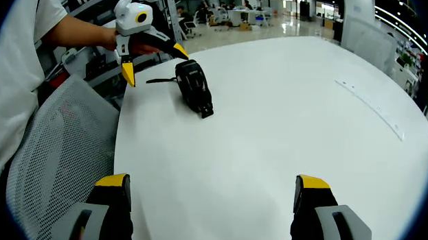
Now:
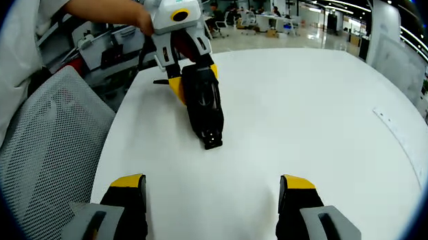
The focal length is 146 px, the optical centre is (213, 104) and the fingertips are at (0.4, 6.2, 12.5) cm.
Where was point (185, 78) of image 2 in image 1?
[178, 72]
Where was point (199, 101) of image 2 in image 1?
[191, 85]
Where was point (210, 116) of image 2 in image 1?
[201, 95]
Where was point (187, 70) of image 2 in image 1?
[181, 67]
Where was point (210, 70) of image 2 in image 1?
[196, 63]
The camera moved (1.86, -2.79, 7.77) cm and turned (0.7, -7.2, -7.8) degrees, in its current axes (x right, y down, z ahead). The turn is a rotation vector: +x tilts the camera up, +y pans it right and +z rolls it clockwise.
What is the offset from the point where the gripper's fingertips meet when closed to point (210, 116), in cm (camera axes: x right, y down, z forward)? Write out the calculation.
In image 1: (201, 95)
Lens distortion: small
With the camera's turn undone = (201, 95) rotated by (-0.7, 7.2, 7.8) degrees = (221, 97)
Parallax in y = 97 - 116 = -19 px
Pixels from centre = 97 - 104 = -7 px
Depth = (focal length · move down - pixels from centre · move ahead) / parallax = (146 · (-2.79) - (-7) · 7.77) / (-19) = (-407.34 - (-54.39)) / (-19) = -352.95 / (-19) = 18.6 cm
Right of the camera = (x - centre x) · depth / focal length = (210 - 213) · 18.6 / 146 = -0.4 cm
Down from the camera = (y - centre y) · depth / focal length = (116 - 104) · 18.6 / 146 = 1.5 cm
From the fingertips = (right, down, depth) - fingertips = (-0.4, 1.5, 18.6) - (0.4, 6.2, 12.5) = (-0.8, -4.7, 6.1) cm
Between the fingers? no
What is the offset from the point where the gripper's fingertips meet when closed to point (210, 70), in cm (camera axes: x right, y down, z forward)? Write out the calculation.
In image 1: (196, 63)
Lens distortion: too large to triangulate
Estimated depth ≈ 19.4 cm
Right of the camera = (x - centre x) · depth / focal length = (210 - 213) · 19.4 / 146 = -0.4 cm
Down from the camera = (y - centre y) · depth / focal length = (70 - 104) · 19.4 / 146 = -4.5 cm
From the fingertips = (right, down, depth) - fingertips = (-0.4, -4.5, 19.4) - (0.4, 6.2, 12.5) = (-0.8, -10.7, 6.9) cm
Between the fingers? no
